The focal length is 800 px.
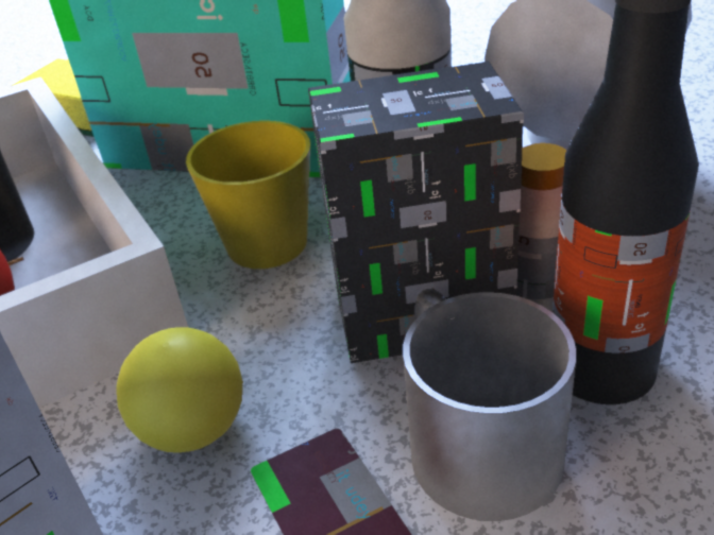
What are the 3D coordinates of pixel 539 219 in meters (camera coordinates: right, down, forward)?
(0.103, -0.027, 0.451)

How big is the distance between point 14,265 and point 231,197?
0.631ft

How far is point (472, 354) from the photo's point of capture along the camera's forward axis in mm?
422

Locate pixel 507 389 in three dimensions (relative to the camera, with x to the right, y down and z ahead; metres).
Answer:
(0.082, 0.066, 0.434)

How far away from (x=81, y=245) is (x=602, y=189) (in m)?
0.40

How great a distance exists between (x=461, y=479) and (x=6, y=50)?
2.656ft

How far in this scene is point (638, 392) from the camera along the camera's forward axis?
43.4cm

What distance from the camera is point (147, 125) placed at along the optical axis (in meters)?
0.65

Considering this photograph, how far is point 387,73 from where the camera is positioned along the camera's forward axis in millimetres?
497

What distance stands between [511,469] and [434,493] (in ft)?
0.16

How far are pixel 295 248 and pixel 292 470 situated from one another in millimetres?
186

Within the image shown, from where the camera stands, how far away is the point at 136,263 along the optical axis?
46.0 cm

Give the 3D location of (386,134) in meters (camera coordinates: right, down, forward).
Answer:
(0.014, -0.065, 0.387)

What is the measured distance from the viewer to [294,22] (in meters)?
0.57

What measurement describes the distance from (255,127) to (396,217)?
7.50 inches

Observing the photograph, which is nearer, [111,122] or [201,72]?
[201,72]

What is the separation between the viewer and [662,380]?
1.466 feet

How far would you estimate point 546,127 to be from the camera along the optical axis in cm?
54.4

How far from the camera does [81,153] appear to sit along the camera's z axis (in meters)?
0.56
